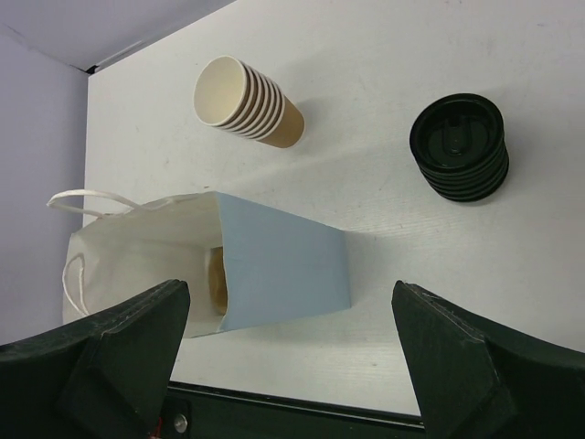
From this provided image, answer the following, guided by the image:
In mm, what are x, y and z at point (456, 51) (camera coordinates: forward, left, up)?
(466, -217, 218)

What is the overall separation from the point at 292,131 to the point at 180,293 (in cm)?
43.2

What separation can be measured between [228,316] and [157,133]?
579 millimetres

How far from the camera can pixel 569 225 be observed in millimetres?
385

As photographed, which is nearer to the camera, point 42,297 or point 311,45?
point 311,45

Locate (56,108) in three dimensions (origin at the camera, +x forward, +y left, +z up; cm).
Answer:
(86.2, 56.8, 26.6)

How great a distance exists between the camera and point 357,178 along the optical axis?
0.515 m

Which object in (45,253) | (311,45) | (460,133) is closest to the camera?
(460,133)

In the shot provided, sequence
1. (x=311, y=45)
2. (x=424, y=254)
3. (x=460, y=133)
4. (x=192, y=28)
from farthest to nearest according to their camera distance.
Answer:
(x=192, y=28) → (x=311, y=45) → (x=424, y=254) → (x=460, y=133)

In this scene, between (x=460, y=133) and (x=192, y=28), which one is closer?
(x=460, y=133)

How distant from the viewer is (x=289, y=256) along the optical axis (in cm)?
37.3

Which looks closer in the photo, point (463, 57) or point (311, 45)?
point (463, 57)

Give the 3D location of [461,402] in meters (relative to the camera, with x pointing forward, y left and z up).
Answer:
(0.086, -0.041, -0.044)

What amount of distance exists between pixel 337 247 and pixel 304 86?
26.9 cm

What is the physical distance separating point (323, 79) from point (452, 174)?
11.30 inches

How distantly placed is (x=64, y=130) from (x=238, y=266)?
811 millimetres

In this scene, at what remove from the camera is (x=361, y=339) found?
1.597 feet

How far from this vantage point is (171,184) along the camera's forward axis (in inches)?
27.88

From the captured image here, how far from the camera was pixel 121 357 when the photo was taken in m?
0.088

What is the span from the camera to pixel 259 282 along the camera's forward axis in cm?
32.0

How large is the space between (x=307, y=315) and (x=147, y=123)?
23.01 inches

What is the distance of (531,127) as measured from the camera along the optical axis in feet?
1.358

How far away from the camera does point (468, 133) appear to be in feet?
1.233
